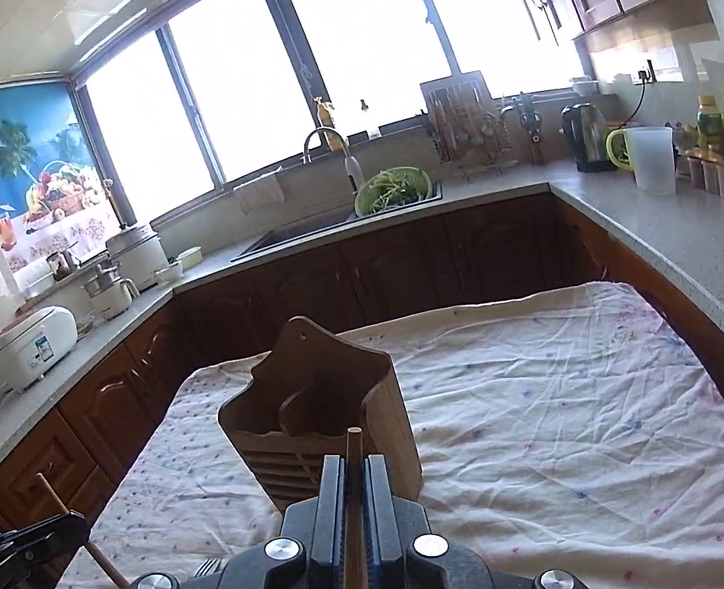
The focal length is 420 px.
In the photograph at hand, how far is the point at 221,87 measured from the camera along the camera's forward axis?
1.937 metres

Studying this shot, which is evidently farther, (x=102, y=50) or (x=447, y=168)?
(x=102, y=50)

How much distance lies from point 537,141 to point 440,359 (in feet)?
4.189

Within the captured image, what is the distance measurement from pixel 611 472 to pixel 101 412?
4.316 ft

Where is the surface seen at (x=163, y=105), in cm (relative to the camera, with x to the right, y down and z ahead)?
(-109.0, -111.6, 198.8)

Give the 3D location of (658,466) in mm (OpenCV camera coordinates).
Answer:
(268, 139, 276)

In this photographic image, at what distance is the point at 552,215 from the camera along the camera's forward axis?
3.958ft

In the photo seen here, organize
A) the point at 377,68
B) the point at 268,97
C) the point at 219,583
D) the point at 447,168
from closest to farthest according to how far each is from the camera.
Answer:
the point at 219,583 < the point at 447,168 < the point at 377,68 < the point at 268,97

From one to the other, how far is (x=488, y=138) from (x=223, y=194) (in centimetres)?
129.6

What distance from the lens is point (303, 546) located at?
7.3cm

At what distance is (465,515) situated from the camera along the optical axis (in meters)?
0.315

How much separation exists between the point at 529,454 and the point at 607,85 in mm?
1886

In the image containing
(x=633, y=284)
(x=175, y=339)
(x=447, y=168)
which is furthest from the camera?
(x=447, y=168)

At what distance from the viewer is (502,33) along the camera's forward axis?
1610 millimetres

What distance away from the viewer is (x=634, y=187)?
888mm

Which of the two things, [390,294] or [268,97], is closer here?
[390,294]

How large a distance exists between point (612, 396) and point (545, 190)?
96.4 centimetres

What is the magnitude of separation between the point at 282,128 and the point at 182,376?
1304mm

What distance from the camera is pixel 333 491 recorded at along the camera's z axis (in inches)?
3.78

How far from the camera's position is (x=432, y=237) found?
1318 mm

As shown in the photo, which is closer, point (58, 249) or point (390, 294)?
point (390, 294)

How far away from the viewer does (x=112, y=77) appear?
1.934m

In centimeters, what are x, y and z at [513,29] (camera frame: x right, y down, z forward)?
(71.4, -129.0, 158.9)
